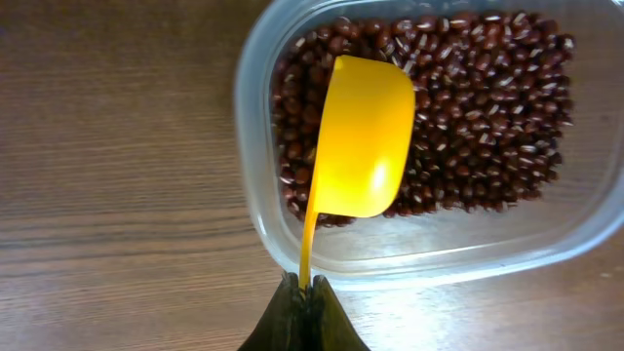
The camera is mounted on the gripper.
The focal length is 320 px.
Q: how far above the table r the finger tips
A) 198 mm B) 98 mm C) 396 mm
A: B) 98 mm
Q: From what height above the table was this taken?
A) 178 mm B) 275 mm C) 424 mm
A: A) 178 mm
